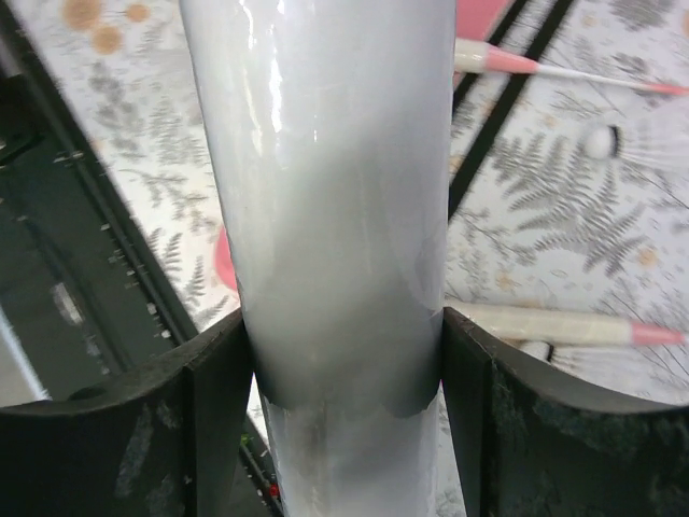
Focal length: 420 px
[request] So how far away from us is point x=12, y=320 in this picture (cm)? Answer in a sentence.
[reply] The estimated depth of point x=12, y=320 from the camera is 37.4 cm.
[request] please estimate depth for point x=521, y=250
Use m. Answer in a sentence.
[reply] Seen from the camera, point x=521, y=250 lies at a depth of 0.359 m.
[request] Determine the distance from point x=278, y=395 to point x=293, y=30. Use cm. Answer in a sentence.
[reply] Point x=278, y=395 and point x=293, y=30 are 9.1 cm apart.
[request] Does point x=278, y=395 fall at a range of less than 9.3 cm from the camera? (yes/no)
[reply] No
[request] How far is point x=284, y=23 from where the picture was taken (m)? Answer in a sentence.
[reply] The estimated depth of point x=284, y=23 from the camera is 0.074 m.
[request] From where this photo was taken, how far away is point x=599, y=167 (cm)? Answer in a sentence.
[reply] Point x=599, y=167 sits 36.2 cm from the camera.
